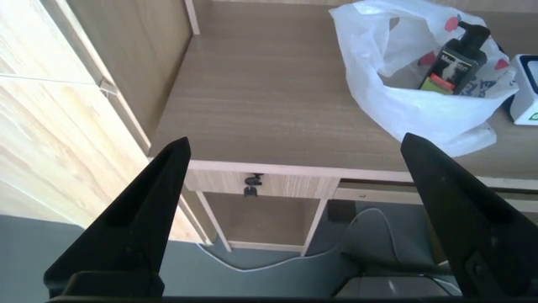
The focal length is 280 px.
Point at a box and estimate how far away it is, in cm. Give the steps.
Location: (524, 109)
Edges: (524, 55), (524, 124)
Size in the image = 124 - 55 = 69 px
True size ≈ 11.7 cm
Distance from the camera = focal length × true size / size in the image = 280 × 11.7 / 69 = 47.5 cm
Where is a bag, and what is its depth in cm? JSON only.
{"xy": [395, 33], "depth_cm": 48.9}
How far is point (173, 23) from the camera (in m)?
0.524
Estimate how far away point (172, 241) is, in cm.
104.8
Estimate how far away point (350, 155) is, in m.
0.430
